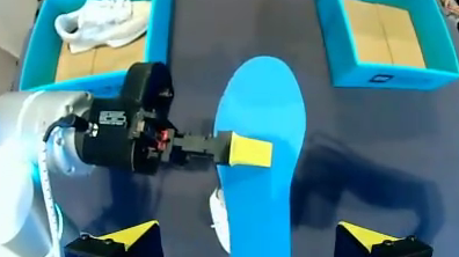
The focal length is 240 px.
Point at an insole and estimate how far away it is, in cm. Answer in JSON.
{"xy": [262, 167], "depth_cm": 21.9}
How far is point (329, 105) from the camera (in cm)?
57.0
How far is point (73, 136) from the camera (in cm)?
19.5
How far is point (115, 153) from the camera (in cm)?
19.1
